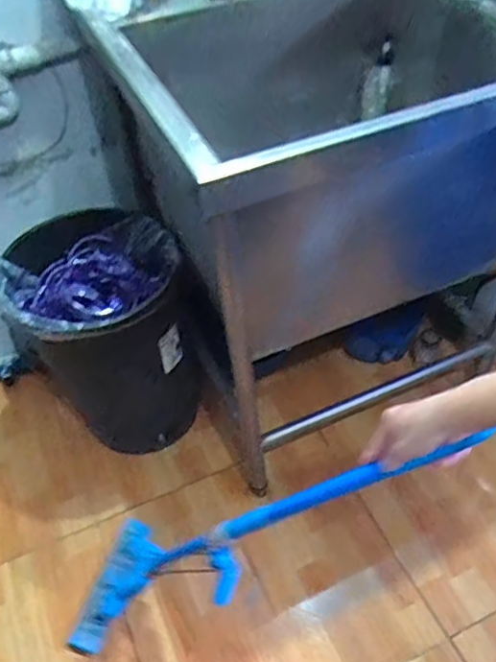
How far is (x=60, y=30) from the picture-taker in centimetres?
134.7

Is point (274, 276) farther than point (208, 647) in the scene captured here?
No

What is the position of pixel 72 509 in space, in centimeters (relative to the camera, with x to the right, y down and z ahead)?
(-45.9, 47.2, 151.1)

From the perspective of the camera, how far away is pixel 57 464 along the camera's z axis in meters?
1.616

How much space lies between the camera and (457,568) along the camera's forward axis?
1.284m

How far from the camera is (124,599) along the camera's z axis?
42.41 inches

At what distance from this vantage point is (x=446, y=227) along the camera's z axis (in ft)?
4.218

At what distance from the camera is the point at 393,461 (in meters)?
0.612

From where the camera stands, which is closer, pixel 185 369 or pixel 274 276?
pixel 274 276

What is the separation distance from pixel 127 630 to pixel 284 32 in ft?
4.477

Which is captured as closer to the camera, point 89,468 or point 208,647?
point 208,647

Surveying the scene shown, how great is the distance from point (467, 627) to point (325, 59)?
1.342m

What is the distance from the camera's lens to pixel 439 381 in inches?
62.34

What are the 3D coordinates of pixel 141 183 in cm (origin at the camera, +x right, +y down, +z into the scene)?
(-25.9, -35.6, 154.4)

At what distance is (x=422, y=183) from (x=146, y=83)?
1.693ft

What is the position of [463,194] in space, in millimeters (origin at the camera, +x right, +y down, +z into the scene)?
(436, -271, 1181)

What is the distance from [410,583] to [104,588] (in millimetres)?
689

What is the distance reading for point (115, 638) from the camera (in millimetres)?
1234

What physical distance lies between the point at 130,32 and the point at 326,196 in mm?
524

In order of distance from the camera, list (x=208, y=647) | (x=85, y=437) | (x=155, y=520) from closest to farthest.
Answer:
(x=208, y=647) < (x=155, y=520) < (x=85, y=437)

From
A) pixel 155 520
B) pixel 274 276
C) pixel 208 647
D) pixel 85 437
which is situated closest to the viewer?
pixel 274 276

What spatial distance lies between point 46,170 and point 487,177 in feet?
3.414

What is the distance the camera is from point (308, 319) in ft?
4.022
